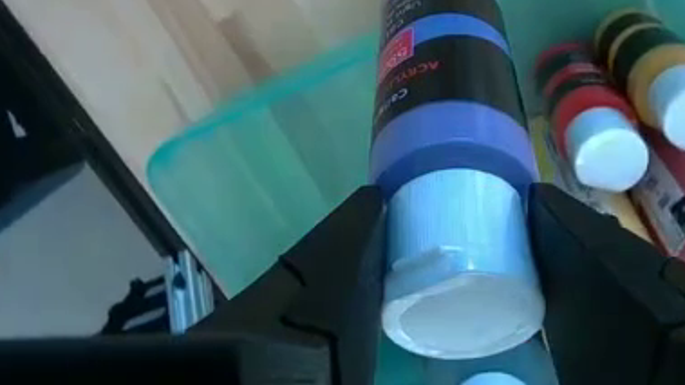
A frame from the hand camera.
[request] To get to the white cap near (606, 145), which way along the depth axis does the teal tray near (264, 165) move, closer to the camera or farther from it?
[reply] closer
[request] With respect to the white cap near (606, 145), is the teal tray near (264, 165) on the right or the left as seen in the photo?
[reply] left
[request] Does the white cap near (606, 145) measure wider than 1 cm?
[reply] Yes.
